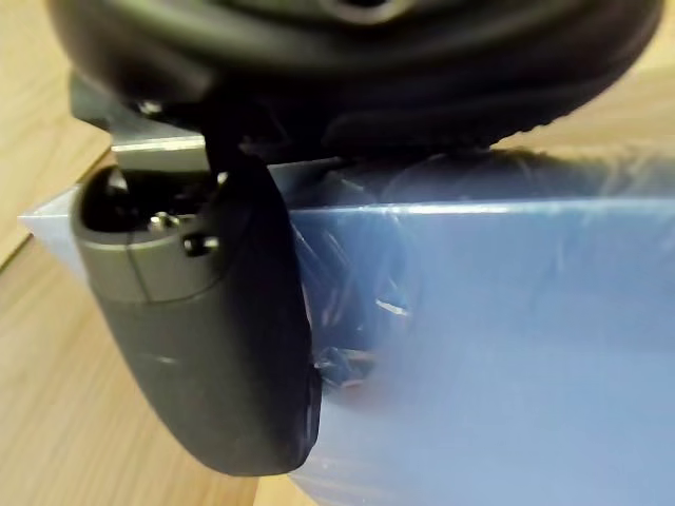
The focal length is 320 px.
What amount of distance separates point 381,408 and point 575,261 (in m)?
0.080

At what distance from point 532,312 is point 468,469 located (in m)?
0.089

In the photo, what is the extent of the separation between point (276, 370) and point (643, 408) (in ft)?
0.318

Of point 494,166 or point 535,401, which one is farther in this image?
point 535,401

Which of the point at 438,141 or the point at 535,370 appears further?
the point at 535,370

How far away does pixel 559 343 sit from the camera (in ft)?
0.255

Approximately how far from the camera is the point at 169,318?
2.11 inches

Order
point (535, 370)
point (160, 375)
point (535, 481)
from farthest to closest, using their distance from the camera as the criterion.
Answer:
point (535, 481) → point (535, 370) → point (160, 375)

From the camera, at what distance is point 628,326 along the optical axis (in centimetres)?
7.0

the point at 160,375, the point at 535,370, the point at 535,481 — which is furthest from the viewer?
the point at 535,481

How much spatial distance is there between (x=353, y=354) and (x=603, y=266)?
6.6cm

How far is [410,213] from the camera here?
0.214ft

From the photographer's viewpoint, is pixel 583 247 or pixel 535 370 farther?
pixel 535 370

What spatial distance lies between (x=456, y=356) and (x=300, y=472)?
11.2cm

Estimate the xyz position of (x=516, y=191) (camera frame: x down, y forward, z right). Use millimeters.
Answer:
(-13, 62, 34)

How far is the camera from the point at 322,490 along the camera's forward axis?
0.540 feet

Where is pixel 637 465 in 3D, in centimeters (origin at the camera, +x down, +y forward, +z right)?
(6.7, 9.9, 9.4)

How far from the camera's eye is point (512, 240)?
65 millimetres

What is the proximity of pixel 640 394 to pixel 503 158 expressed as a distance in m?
0.072

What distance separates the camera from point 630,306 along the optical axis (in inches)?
2.64

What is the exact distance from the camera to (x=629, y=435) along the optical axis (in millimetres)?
91

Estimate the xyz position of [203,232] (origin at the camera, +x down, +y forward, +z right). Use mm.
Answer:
(-4, 50, -22)

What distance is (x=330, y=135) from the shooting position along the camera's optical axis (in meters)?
0.061
